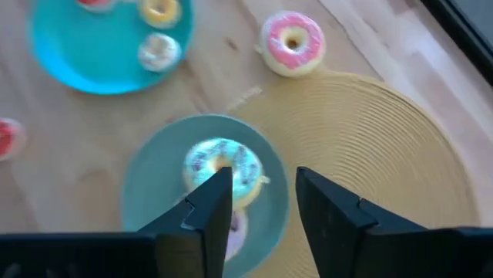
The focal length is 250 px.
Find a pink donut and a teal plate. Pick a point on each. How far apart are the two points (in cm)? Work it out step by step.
Pink donut: at (291, 37), depth ~ 32.3 cm
Teal plate: at (155, 184), depth ~ 28.7 cm
Offset across the image ~ 24.5 cm
Depth offset = 32.3 - 28.7 = 3.6 cm
Straight-line distance = sqrt(offset across the image**2 + depth offset**2) = sqrt(24.5**2 + 3.6**2) = 24.8 cm
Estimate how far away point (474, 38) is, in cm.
34.8
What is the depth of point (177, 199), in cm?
29.1
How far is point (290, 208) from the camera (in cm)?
29.6
